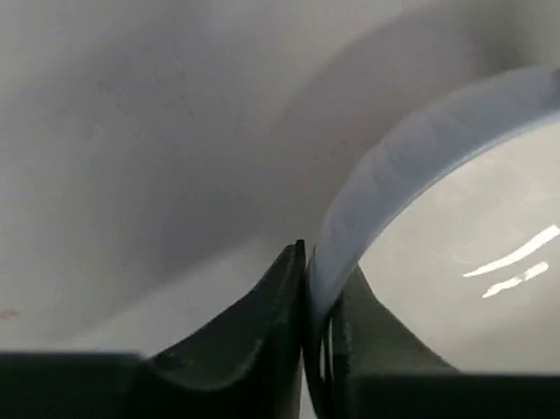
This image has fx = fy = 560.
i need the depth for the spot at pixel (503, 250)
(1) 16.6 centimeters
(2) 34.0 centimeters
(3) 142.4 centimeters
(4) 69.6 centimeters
1
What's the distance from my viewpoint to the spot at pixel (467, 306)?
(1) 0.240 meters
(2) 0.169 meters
2
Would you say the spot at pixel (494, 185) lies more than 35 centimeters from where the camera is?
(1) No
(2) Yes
1
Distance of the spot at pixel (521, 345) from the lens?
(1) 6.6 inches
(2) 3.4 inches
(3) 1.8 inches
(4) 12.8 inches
1
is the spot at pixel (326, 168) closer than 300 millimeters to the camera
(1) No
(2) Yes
2
